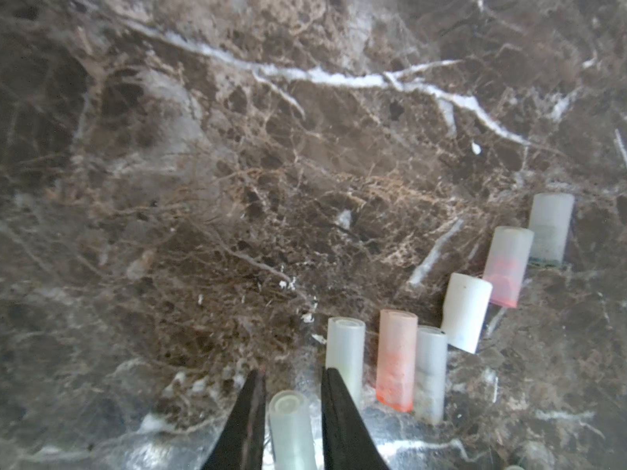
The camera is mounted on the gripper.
### The point at (260, 245) — depth, in inches?
around 4.2 in

### The translucent cap seen at (289, 427) — depth, in inches?
around 4.1 in

### The point at (140, 289) — depth, in inches?
around 3.6 in

### The point at (214, 60) — depth, in inches?
around 4.0 in

### The point at (399, 339) — depth, in inches?
around 4.6 in

### The point at (75, 446) — depth, in inches?
around 3.3 in

### How far into the scene is the point at (465, 186), counting from the camera, in inches?
around 5.6 in

### please estimate depth for the point at (255, 361)
[inches]
around 4.2 in

